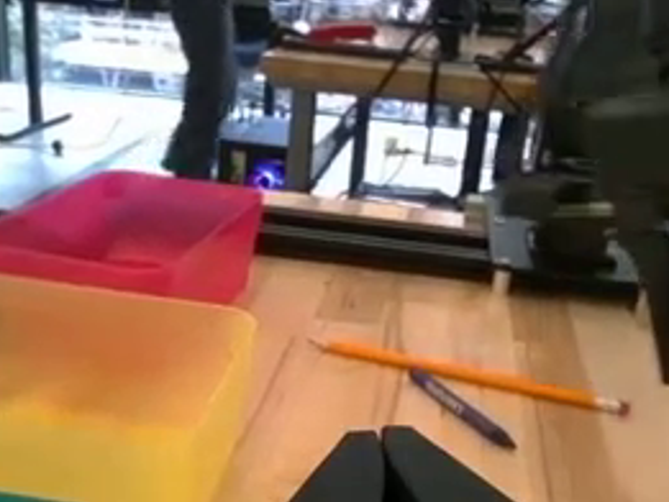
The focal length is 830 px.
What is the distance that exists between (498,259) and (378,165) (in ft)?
8.636

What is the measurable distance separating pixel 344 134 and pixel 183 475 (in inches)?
104.38

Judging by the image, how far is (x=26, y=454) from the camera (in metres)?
0.289

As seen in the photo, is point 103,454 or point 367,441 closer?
point 367,441

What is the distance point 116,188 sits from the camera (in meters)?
0.622

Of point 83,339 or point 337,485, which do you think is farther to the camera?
point 83,339

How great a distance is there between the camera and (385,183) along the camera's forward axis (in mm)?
3104

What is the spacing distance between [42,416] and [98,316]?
6.0 cm

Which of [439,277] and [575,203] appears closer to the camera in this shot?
[575,203]

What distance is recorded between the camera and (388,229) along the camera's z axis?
70.5cm

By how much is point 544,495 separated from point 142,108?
4.053 m

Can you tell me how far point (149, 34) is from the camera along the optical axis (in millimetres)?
4091

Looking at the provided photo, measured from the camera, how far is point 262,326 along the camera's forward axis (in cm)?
54.1

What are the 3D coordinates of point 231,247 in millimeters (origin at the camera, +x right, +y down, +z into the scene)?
(-67, -2, 537)

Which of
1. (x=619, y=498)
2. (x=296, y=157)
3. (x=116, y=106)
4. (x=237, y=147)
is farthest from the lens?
(x=116, y=106)

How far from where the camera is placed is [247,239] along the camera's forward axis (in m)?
0.568

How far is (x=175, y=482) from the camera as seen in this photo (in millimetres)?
294

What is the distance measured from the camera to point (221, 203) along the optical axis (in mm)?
609

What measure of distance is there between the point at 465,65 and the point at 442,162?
57.31 inches

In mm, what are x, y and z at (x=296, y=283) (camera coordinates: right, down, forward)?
(-29, 24, 615)

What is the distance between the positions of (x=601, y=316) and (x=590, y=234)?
0.072 meters

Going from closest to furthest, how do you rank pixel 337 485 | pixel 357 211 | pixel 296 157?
1. pixel 337 485
2. pixel 357 211
3. pixel 296 157

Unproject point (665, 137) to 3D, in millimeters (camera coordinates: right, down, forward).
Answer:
(132, -45, 342)
